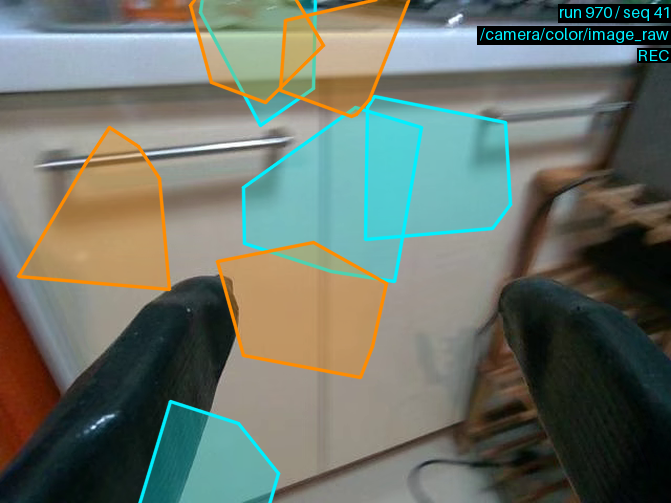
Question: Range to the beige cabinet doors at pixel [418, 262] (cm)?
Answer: About 55.9 cm.

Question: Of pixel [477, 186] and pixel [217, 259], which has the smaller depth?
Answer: Pixel [217, 259].

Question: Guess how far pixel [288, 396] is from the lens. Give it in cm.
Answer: About 61.2 cm.

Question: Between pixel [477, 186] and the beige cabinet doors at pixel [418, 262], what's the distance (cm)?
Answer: About 12.0 cm.

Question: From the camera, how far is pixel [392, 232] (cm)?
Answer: About 51.4 cm.

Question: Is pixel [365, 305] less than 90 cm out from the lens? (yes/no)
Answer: Yes.

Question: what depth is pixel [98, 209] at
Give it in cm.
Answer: About 37.1 cm.

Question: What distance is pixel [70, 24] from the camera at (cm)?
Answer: About 31.4 cm.

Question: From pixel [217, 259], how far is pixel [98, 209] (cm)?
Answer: About 11.9 cm.

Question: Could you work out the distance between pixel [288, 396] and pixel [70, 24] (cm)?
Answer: About 49.3 cm.

